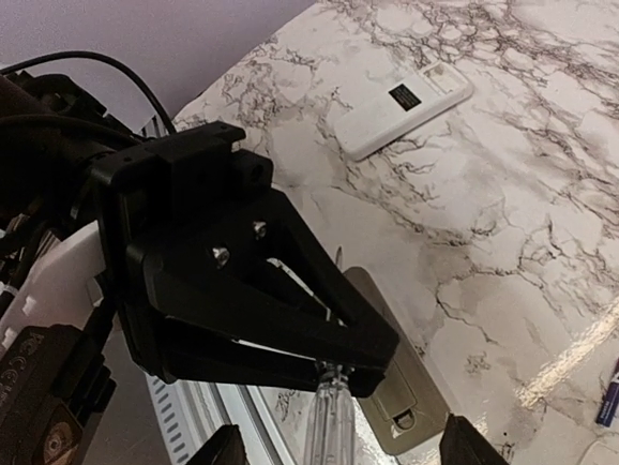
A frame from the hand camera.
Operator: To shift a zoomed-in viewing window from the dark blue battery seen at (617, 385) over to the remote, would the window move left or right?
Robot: left
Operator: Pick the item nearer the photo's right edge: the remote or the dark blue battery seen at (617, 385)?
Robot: the dark blue battery
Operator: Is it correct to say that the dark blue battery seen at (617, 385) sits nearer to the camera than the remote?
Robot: yes
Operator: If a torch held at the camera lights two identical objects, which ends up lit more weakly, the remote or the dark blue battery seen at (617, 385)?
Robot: the remote
